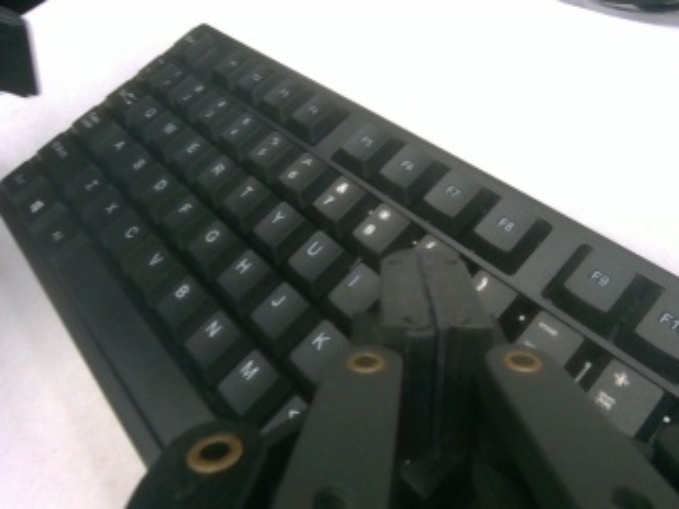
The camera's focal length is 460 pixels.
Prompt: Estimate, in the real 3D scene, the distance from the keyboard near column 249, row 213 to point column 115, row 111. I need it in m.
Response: 0.104 m

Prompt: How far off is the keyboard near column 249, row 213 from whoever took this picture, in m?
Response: I'd say 0.157 m.

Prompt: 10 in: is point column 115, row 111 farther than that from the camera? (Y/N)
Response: N

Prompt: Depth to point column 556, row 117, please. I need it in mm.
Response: Its depth is about 168 mm.

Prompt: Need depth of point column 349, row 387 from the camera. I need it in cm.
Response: I'd estimate 6.3 cm.

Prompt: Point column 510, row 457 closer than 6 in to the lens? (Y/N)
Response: Y

